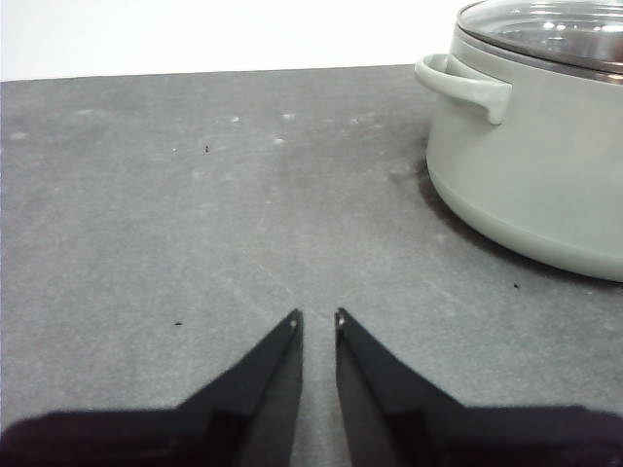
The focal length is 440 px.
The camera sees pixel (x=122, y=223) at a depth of 0.349m.
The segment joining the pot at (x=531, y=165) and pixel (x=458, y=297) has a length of 0.091m.
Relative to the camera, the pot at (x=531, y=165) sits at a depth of 0.260m.
